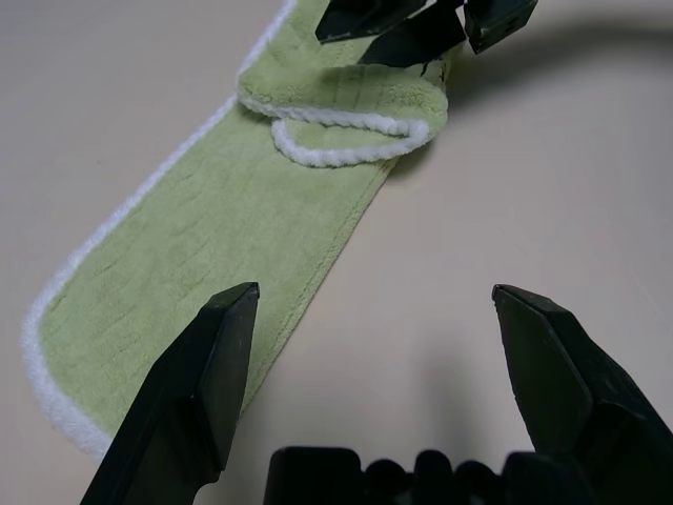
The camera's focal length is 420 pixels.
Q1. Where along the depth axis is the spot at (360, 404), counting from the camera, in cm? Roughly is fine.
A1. About 17 centimetres.

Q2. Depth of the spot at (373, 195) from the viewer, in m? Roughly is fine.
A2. About 0.23 metres.

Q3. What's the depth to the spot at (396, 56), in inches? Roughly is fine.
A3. About 10 inches.

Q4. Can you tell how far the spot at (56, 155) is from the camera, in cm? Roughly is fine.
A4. About 29 centimetres.

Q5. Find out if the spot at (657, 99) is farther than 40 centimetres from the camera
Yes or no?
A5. No.

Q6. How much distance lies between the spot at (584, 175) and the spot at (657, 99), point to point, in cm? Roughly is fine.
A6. About 9 centimetres.

